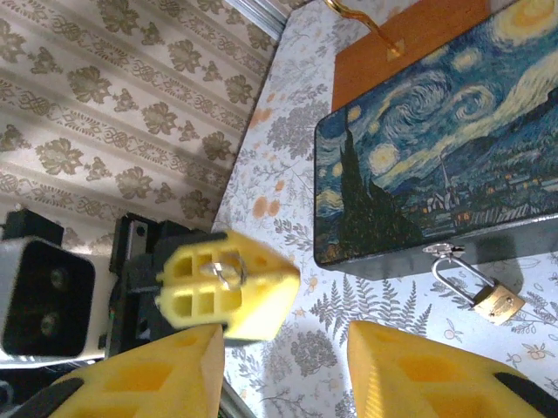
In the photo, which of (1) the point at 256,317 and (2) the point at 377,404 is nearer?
(2) the point at 377,404

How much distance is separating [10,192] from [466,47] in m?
0.687

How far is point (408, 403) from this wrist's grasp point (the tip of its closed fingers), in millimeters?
43

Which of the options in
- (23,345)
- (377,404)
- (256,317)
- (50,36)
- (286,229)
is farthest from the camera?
(50,36)

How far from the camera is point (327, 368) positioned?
38.8cm

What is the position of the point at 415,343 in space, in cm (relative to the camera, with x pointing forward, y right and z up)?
(7.4, 2.9, -3.0)

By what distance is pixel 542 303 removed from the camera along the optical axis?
0.259 meters

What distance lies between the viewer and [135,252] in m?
0.193

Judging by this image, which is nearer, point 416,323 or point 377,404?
point 377,404

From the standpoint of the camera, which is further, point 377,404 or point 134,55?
point 134,55

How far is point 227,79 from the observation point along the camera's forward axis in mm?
768

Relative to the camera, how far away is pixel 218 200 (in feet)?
2.617

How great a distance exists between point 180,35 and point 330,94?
368 millimetres

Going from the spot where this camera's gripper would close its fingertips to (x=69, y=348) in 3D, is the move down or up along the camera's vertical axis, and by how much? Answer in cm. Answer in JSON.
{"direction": "down", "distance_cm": 2.0}

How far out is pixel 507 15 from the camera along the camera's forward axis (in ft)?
0.854

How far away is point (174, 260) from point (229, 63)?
27.45 inches

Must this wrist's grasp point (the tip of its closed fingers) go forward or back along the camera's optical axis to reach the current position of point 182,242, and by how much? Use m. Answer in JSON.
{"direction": "forward", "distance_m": 0.077}

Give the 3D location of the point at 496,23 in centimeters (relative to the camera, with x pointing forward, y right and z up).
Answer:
(26.6, 17.0, 14.6)

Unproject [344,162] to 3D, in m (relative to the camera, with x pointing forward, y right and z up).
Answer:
(0.347, 0.064, 0.047)

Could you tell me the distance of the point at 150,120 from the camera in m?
0.685

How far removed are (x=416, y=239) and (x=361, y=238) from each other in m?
0.052

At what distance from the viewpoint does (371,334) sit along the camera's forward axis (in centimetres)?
7.9

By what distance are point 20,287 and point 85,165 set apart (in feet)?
1.939

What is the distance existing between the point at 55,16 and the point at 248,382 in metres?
0.673

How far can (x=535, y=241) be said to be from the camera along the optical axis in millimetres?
238

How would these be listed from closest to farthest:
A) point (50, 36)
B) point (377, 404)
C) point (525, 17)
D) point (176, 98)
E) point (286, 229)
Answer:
point (377, 404) < point (525, 17) < point (286, 229) < point (50, 36) < point (176, 98)

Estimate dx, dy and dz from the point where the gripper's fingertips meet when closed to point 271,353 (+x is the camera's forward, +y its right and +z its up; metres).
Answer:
(0.369, -0.015, -0.163)
